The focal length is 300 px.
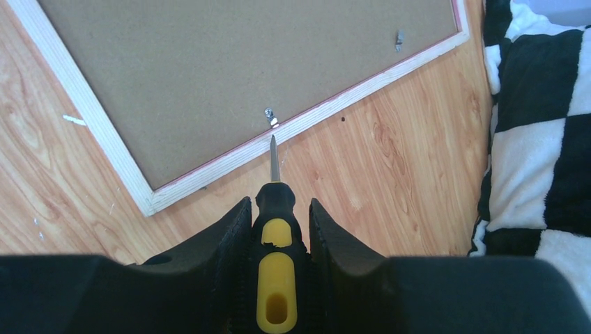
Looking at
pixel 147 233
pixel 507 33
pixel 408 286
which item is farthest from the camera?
pixel 507 33

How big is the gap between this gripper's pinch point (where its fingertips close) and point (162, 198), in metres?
0.121

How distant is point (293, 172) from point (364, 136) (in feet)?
0.324

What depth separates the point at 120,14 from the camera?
209 millimetres

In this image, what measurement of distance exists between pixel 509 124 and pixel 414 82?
0.166m

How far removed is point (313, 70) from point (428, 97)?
0.613 feet

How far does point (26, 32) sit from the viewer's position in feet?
0.633

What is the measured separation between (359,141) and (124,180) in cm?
23.7

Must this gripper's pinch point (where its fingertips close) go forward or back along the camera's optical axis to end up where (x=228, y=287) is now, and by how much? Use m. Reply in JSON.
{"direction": "back", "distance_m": 0.070}

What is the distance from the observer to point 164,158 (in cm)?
23.3

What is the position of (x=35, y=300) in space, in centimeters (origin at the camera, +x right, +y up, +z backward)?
(-2.7, -1.4, -3.1)

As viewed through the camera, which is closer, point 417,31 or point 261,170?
point 261,170

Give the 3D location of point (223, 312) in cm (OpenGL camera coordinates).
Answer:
(-1.7, -3.7, -7.5)

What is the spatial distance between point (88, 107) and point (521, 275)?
0.799ft

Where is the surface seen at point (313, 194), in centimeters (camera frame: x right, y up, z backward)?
(2.2, -3.1, -31.6)

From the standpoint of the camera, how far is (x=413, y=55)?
355mm

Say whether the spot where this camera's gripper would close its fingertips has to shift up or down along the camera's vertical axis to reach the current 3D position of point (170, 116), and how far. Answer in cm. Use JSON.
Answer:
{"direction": "up", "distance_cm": 5.7}

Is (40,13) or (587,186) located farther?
(587,186)

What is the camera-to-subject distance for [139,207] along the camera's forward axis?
221 mm

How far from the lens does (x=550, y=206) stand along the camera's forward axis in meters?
0.363

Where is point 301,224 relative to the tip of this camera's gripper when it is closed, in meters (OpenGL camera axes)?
(0.015, -0.042, -0.164)

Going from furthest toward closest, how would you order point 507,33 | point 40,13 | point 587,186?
point 507,33 > point 587,186 > point 40,13

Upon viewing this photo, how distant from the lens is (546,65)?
1.263 ft

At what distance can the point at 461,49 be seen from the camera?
415 millimetres

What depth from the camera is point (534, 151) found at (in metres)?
0.383

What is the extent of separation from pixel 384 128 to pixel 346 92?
3.14 inches

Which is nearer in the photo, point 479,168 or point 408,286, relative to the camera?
point 408,286
